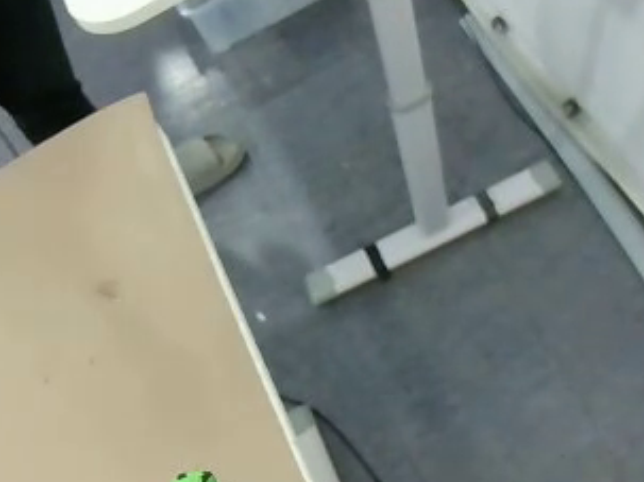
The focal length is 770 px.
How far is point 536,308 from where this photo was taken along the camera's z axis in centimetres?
154.0

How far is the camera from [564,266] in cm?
157.4

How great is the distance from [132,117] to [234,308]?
0.629ft

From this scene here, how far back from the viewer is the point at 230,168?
183.2cm

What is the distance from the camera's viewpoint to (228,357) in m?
0.460

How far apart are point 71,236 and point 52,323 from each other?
0.068m

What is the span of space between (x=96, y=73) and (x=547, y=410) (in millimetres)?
1495

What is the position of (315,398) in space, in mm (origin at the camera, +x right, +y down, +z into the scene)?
(-12, 315, 1534)

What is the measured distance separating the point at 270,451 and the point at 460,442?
1083 mm

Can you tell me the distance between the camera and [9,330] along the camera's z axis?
0.499 meters

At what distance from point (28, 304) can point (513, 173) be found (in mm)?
1379

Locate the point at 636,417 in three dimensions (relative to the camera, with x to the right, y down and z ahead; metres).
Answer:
(0.610, 0.331, 1.387)

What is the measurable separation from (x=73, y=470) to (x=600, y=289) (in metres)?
1.315

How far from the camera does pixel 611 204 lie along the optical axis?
1.575 m

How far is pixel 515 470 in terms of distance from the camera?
1.388 meters

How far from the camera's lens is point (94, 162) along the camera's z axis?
560 mm

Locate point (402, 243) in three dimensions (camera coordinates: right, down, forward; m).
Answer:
(0.173, 0.003, 1.647)

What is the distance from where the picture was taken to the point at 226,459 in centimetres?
42.8
